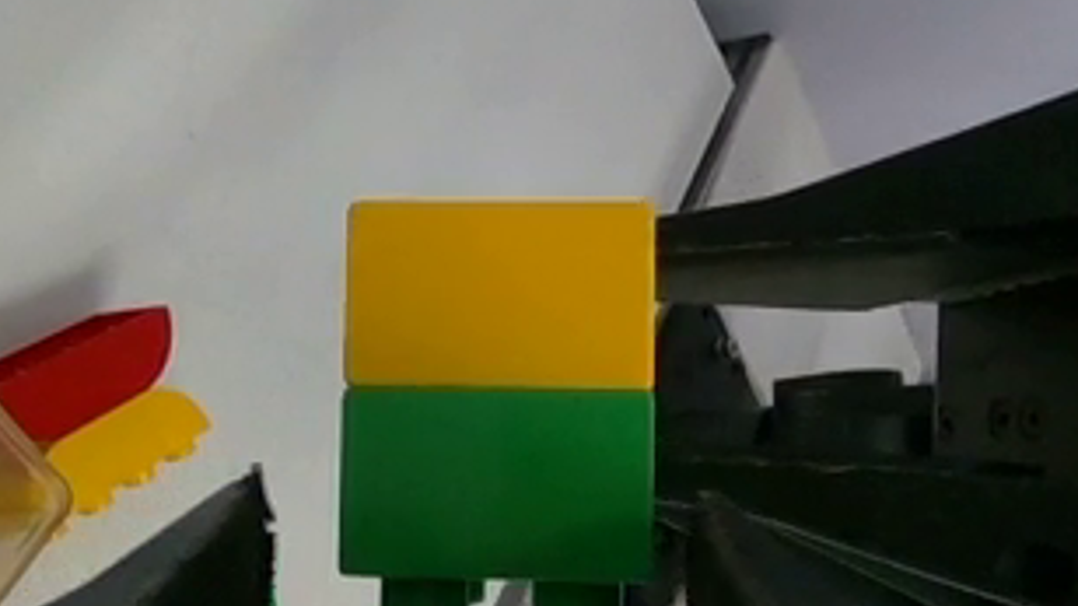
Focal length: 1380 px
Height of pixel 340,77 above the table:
0 millimeters.
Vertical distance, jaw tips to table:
237 millimeters.
